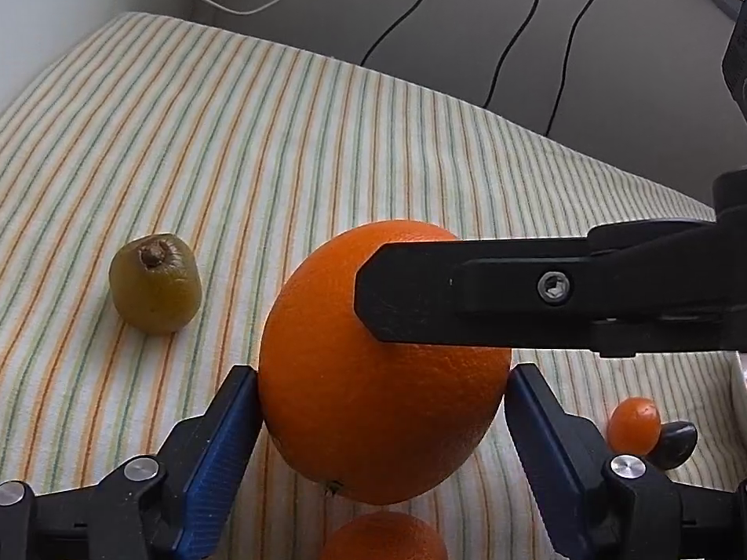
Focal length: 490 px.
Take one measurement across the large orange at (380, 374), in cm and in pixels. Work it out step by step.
True size ≈ 6.1 cm
Endpoints: (319, 247), (435, 485)
Apparent size = √((435 - 319)² + (485 - 247)²) = 265 px
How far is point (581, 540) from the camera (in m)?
0.062
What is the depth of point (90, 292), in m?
0.151
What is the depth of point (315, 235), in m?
0.205
